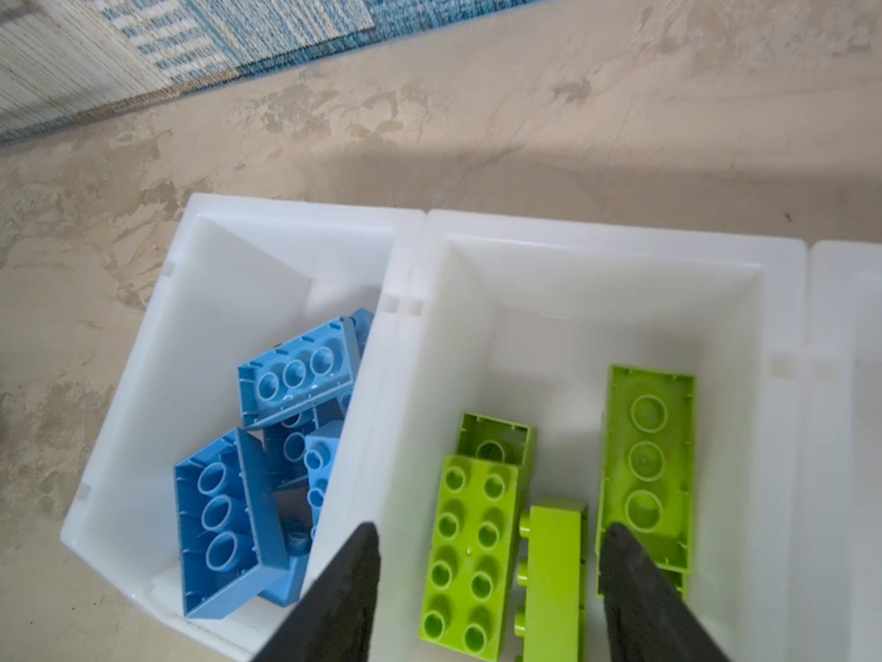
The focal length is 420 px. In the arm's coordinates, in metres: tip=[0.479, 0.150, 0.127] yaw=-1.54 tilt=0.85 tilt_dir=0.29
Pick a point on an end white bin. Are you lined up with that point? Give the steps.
End white bin: at (211, 230)
Where the gripper would land if lowered straight down: (538, 527)
Gap right in the picture ≈ -0.138 m
Gap up in the picture ≈ 0.117 m
Picture right, in the arm's axes = (cos(yaw), sin(yaw)) = (cos(-1.54), sin(-1.54)) = (0.031, -1.000)
Picture up, in the arm's axes = (-sin(yaw), cos(yaw)) = (1.000, 0.031)
Move = gap right × picture right + gap up × picture up = -0.138 × (0.031, -1.000) + 0.117 × (1.000, 0.031) = (0.113, 0.142) m
Goal = tip + move = (0.479, 0.150) + (0.113, 0.142) = (0.592, 0.292) m
Length of the move = √(0.113² + 0.142²) = 0.181 m
Lined up (within 0.02 m)? 0.181 ≥ 0.02, so no
